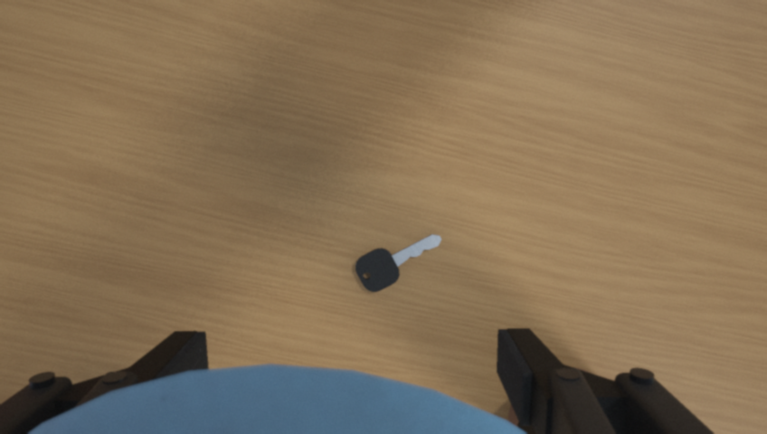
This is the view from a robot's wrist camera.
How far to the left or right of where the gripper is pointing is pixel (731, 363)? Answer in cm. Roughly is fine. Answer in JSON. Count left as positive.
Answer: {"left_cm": -20}
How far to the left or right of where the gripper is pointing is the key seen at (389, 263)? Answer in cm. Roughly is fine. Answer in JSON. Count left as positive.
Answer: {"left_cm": -1}
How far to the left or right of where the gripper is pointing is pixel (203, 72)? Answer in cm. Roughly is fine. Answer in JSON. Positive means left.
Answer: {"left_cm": 8}
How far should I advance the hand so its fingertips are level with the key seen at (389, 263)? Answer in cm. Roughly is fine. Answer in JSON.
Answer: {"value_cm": 12}
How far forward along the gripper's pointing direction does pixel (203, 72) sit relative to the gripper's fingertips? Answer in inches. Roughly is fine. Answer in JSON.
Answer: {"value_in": 5}
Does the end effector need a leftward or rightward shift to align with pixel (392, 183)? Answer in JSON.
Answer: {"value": "right"}
